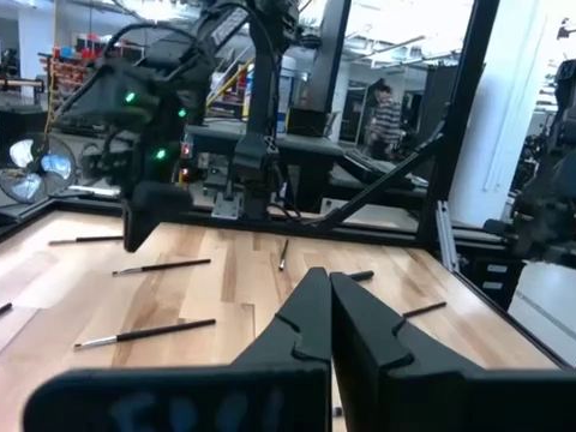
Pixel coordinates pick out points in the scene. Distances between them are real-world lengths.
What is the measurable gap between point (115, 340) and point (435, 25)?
392.2 centimetres

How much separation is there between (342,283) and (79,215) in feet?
1.690

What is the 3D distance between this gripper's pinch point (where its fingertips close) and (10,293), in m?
0.359

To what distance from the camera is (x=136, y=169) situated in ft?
1.370

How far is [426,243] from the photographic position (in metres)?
0.693

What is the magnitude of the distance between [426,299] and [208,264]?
275 millimetres

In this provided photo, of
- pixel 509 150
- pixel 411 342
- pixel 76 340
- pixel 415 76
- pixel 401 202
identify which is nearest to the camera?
pixel 411 342

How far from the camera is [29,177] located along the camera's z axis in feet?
8.311

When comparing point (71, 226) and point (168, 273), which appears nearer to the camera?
point (168, 273)

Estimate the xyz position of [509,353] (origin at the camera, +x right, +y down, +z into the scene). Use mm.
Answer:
(235, 146, 402)

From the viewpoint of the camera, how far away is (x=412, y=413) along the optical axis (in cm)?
5.0

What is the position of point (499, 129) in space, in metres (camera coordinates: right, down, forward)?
(1.800, -0.739, 3.243)

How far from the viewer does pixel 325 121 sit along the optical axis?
40.89 inches

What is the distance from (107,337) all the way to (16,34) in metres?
4.084

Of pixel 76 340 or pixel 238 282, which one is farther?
pixel 238 282

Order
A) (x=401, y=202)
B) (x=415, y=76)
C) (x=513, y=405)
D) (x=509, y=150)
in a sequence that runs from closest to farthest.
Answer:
(x=513, y=405) → (x=401, y=202) → (x=509, y=150) → (x=415, y=76)

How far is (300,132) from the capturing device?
3.481ft

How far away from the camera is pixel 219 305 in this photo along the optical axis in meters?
0.399

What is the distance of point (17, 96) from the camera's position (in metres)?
3.154

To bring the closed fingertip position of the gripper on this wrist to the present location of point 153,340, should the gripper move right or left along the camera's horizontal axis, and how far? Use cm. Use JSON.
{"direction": "left", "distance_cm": 12.9}

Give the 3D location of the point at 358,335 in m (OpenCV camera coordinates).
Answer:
(0.013, 0.022, 0.072)

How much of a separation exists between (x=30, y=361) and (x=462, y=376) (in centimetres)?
33.1

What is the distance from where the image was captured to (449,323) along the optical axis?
17.19 inches

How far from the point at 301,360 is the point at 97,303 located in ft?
1.162

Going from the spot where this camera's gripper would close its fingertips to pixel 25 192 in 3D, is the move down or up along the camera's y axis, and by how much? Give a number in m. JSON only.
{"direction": "up", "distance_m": 0.158}

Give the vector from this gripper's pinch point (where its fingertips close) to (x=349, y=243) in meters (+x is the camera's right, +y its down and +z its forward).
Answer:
(0.090, 0.025, 0.532)

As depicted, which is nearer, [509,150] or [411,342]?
[411,342]
